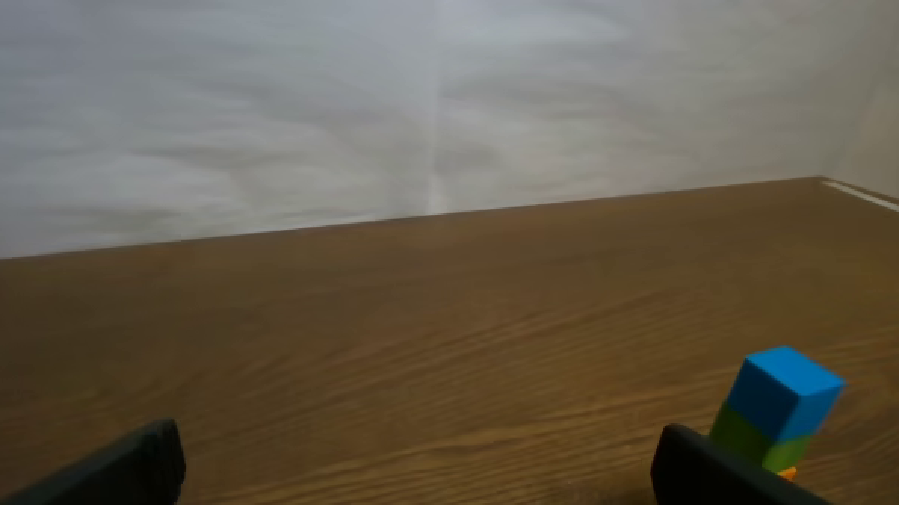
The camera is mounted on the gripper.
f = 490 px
(1) Teleop check — nudging the hand 50 mm forward, would it still be short of the blue cube @ (780, 390)? Answer yes or no.
Solution: yes
(2) The gripper needs to line up with the blue cube @ (780, 390); what side-to-side move does that take, in millimeters?
Solution: right by 148
